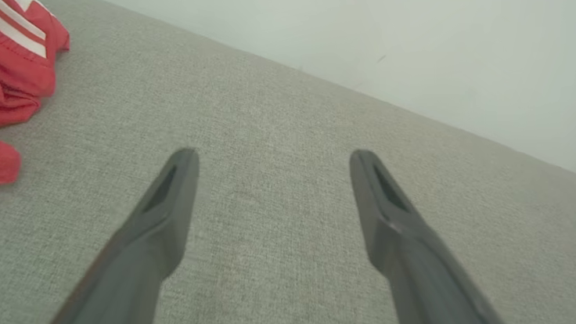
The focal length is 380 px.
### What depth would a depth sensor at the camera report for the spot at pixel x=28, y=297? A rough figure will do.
about 0.16 m

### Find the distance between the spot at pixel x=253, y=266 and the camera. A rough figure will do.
about 0.22 m

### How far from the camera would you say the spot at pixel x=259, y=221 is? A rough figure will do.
about 0.24 m

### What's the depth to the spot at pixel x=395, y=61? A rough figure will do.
about 0.66 m

